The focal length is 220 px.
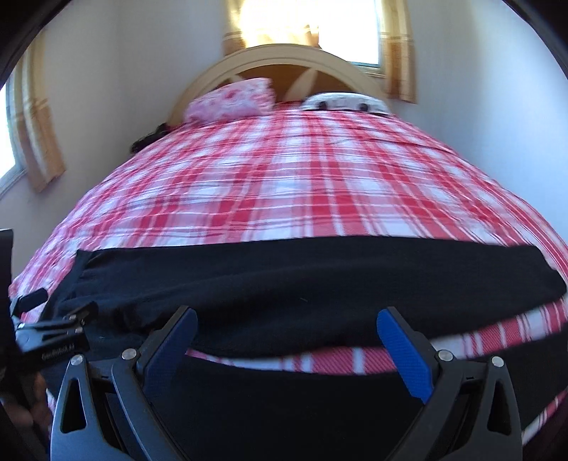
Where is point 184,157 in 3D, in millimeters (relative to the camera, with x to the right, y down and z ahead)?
(-350, -299, 652)

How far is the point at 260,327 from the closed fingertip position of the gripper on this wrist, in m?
0.08

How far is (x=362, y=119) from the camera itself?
38.30 inches

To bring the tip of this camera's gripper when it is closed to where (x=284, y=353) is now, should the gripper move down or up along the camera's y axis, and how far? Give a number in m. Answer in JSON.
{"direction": "down", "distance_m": 0.056}

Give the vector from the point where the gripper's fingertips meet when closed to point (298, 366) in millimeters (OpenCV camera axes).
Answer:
(9, 64, 30)

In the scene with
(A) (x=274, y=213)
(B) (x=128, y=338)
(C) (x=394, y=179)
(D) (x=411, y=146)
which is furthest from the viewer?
(D) (x=411, y=146)

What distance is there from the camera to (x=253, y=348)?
17.6 cm

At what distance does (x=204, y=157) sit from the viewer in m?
0.61

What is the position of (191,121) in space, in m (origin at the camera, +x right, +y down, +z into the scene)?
(-0.589, -0.765, 1.107)

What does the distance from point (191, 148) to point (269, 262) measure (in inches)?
28.72

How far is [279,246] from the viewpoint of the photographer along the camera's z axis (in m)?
0.28

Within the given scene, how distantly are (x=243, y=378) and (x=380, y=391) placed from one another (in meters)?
0.11

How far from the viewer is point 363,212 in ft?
1.08

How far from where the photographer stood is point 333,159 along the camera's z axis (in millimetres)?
521

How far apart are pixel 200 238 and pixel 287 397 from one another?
26.7cm

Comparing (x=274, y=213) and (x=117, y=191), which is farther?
(x=117, y=191)

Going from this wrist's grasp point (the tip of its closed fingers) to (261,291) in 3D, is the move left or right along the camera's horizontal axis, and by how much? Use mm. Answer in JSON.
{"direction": "left", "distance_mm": 26}

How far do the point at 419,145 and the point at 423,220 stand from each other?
58.1cm

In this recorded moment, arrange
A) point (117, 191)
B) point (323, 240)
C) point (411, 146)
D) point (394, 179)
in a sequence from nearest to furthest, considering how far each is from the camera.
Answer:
point (323, 240)
point (394, 179)
point (117, 191)
point (411, 146)

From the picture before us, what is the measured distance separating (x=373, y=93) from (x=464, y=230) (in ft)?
5.32

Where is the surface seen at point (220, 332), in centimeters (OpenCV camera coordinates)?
(-6.4, 8.6, 19.4)

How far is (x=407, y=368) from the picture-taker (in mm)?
72

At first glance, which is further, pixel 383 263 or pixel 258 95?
pixel 258 95

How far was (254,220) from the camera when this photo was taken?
1.122ft

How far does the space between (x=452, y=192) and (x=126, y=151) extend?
226.0 cm

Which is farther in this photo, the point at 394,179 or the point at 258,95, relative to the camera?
the point at 258,95

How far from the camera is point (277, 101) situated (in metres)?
1.44
